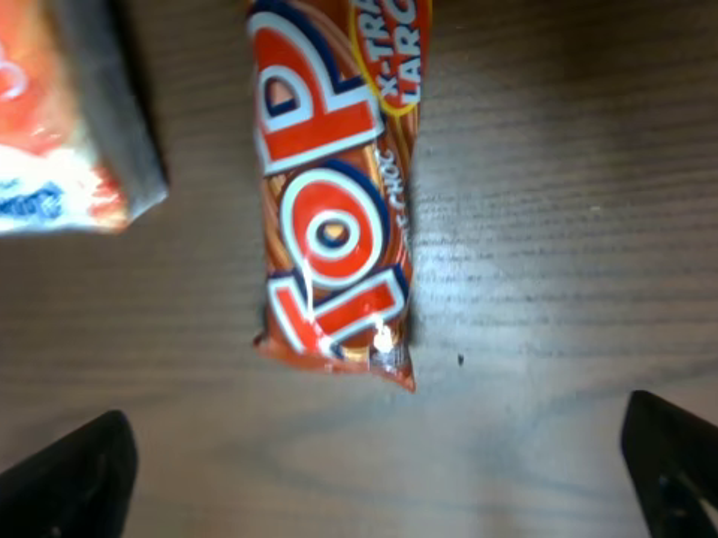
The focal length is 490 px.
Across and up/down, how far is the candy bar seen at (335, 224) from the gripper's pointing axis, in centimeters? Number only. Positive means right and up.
-0.8, 3.3
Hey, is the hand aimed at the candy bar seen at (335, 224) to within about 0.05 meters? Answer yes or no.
yes
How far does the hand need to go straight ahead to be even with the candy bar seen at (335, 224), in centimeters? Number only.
3.7
